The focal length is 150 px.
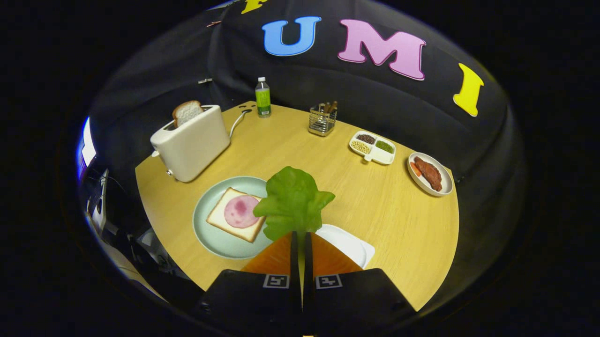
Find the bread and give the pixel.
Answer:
(236, 215)

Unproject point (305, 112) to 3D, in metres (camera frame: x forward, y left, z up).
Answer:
(0.644, -0.006, 0.326)

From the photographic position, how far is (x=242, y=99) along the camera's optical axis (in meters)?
0.83

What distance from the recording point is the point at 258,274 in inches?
2.58

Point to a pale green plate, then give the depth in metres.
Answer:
[213,236], 0.230 metres

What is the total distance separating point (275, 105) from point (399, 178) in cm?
67.9

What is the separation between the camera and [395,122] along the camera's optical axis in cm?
51.9

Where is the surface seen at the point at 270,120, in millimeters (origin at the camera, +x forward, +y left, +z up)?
(581, 138, 254)

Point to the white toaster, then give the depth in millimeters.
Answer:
(191,142), 290 millimeters

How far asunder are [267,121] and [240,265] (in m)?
0.56

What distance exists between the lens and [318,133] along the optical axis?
0.49 meters

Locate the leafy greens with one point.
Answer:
(293,202)

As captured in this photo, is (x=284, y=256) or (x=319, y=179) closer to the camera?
(x=284, y=256)

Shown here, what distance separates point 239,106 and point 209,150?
50.4cm

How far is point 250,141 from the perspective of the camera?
471 mm

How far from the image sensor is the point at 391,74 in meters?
0.38

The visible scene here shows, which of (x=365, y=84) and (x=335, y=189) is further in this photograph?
(x=365, y=84)

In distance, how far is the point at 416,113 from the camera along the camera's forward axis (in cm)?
43.9

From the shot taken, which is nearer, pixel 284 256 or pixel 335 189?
pixel 284 256

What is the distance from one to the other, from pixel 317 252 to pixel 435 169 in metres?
0.51

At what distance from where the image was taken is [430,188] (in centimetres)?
31.6
